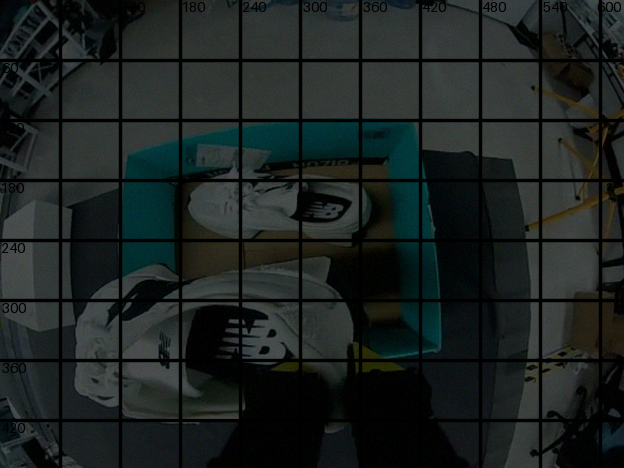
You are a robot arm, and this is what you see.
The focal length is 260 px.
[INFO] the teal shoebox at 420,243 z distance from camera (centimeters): 29.6
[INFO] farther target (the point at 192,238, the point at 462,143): point at 462,143
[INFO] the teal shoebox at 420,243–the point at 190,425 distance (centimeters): 56.1
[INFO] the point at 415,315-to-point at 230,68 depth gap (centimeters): 110.2
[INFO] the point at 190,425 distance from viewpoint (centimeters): 39.2
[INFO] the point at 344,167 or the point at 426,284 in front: point at 426,284
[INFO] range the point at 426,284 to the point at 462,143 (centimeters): 135.2
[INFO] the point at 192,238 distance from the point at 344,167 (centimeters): 29.4
